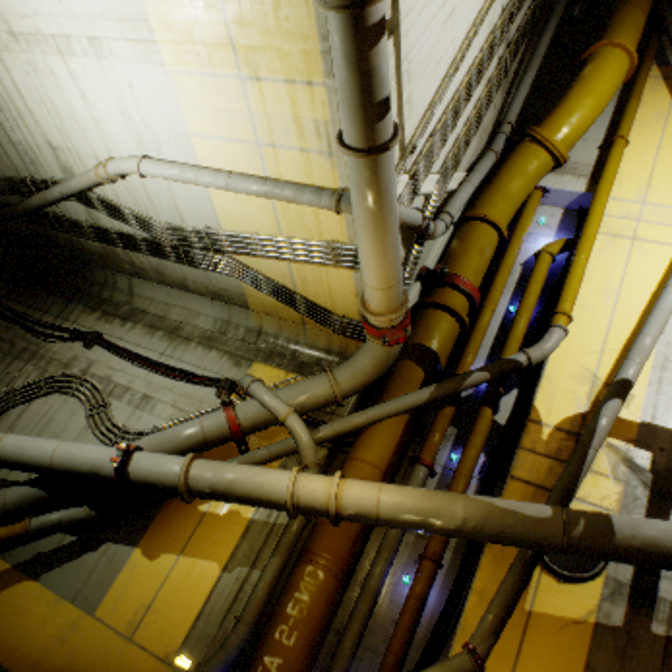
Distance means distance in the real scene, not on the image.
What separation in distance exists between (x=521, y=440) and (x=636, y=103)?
25.5 feet

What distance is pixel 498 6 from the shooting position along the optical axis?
10969mm

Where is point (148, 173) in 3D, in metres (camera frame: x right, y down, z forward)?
(-2.66, -2.28, 8.37)

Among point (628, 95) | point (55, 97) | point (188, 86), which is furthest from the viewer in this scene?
point (628, 95)

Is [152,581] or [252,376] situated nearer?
[152,581]

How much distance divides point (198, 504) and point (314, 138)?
535 centimetres

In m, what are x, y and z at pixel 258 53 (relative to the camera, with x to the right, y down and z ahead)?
(-0.85, -3.00, 6.47)

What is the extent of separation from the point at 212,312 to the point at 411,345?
143 inches

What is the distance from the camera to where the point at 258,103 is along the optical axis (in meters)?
7.00

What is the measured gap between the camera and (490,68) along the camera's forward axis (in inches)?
458

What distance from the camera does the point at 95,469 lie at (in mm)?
8082

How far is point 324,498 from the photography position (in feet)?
24.5

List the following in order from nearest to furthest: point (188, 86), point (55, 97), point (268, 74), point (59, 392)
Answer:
1. point (268, 74)
2. point (188, 86)
3. point (55, 97)
4. point (59, 392)

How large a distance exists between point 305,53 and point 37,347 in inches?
312

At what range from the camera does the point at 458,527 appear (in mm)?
7180

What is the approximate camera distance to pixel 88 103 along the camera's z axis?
819 centimetres

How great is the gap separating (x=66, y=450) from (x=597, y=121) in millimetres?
11849

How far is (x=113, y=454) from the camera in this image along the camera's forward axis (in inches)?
321

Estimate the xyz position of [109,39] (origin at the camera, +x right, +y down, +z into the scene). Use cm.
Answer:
(-276, -358, 715)

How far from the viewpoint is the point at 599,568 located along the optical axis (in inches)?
306

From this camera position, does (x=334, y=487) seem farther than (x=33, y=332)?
No

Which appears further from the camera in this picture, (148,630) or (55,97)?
(55,97)

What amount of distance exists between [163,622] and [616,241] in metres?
9.32
